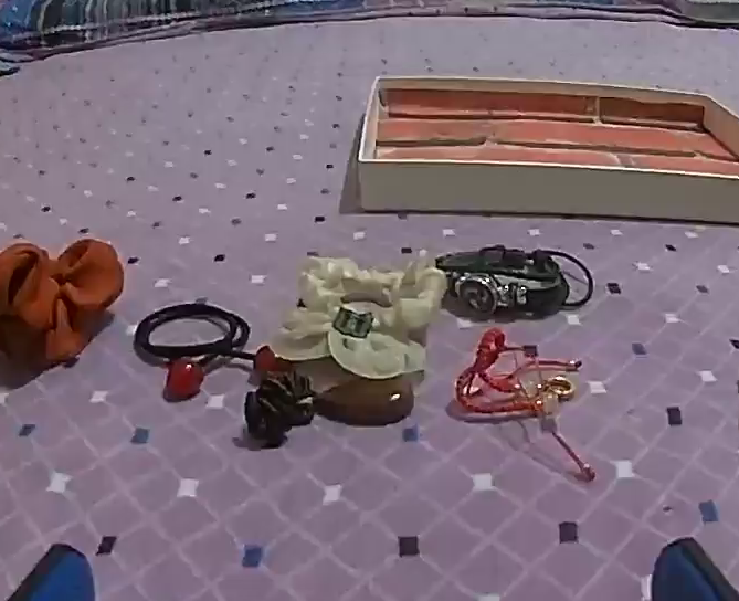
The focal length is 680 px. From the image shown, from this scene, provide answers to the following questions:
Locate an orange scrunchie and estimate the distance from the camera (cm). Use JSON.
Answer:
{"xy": [31, 301], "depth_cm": 27.3}

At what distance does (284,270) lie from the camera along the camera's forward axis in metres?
0.372

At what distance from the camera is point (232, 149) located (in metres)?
0.572

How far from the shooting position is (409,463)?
0.797 ft

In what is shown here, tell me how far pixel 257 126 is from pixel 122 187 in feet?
0.539

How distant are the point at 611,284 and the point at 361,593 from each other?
0.716ft

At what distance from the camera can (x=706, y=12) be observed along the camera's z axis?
1.209 metres

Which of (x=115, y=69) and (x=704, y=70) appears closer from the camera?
(x=704, y=70)

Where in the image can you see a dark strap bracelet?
[509,280]

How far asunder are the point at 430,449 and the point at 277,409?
0.060m

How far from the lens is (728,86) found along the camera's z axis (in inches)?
29.80

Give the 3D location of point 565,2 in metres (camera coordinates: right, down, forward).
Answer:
(0.375, -0.579, 1.191)

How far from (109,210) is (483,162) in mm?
264

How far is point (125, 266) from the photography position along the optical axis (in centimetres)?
38.4

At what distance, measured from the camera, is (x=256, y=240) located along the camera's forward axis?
407 millimetres

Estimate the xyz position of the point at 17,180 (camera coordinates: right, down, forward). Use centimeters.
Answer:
(-31.5, -11.1, 54.7)

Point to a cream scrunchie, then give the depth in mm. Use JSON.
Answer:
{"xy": [360, 322], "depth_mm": 293}

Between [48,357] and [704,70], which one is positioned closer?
[48,357]

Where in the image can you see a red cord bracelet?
(516,381)

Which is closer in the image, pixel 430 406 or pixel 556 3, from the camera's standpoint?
pixel 430 406

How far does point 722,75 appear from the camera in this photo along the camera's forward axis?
0.813 m
